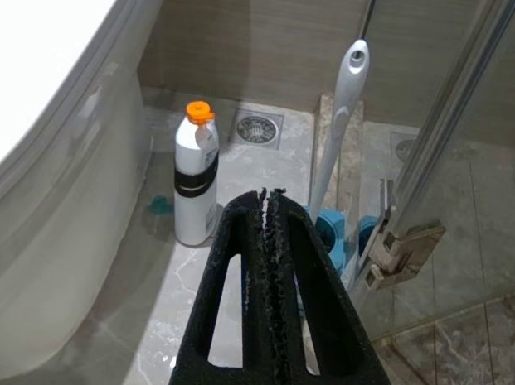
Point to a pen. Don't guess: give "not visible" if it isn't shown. not visible
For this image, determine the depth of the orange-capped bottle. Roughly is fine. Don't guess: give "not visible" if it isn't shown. ~29 inches
